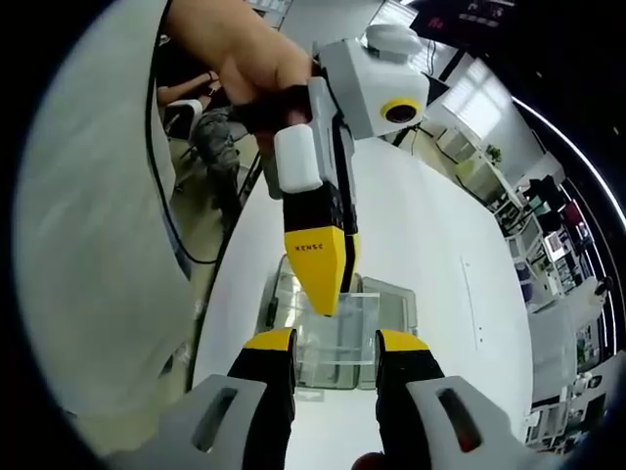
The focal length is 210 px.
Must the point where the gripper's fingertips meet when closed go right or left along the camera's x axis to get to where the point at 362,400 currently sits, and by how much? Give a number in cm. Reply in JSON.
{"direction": "right", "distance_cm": 3.8}

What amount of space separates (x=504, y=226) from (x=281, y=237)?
181.23 inches

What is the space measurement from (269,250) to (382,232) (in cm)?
24.3

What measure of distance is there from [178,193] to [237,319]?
49.13 inches

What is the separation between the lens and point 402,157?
2.373 ft

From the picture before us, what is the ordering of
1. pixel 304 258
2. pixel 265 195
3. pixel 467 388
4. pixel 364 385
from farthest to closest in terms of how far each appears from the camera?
pixel 265 195 > pixel 364 385 > pixel 304 258 > pixel 467 388

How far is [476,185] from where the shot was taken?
129.46 inches

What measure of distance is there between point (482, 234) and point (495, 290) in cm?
27.2

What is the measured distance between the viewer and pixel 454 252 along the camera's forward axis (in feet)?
1.707

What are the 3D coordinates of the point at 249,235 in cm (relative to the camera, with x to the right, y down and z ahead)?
(-12.3, -0.3, 30.8)

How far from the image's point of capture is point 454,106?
3.378m

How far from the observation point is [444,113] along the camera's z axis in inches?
142.02

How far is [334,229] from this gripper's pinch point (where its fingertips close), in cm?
6.8

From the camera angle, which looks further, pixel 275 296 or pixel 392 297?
pixel 392 297

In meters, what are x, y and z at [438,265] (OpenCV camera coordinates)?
(0.271, 0.070, 0.454)

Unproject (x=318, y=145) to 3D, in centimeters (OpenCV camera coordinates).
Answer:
(-0.5, -4.2, 8.9)

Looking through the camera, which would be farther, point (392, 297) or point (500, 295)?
point (500, 295)

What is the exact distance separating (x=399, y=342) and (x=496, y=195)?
4.847 metres

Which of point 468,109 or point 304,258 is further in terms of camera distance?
point 468,109

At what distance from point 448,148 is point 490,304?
4653 mm

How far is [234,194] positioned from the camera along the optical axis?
2.865ft

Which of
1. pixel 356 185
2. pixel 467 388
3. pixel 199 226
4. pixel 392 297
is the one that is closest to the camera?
pixel 467 388

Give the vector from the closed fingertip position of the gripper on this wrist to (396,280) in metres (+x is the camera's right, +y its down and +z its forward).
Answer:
(0.119, 0.027, 0.248)

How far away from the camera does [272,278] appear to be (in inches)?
11.28

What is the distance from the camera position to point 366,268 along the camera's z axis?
14.26 inches

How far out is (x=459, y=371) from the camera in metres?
0.310

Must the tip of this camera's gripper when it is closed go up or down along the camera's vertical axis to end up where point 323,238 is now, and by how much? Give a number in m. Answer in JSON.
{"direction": "up", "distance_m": 0.055}
